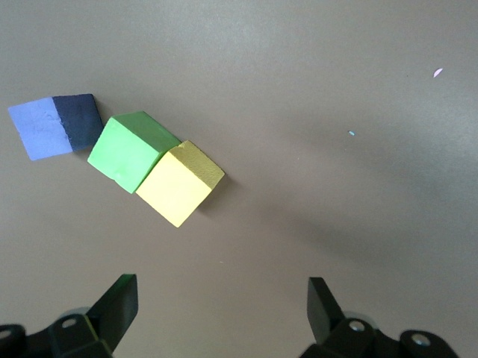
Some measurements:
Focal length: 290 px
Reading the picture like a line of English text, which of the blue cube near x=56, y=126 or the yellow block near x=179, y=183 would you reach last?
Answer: the yellow block
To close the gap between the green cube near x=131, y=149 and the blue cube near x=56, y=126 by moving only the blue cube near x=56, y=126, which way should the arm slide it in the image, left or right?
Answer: right
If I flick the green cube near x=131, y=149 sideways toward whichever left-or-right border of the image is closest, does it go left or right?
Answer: left
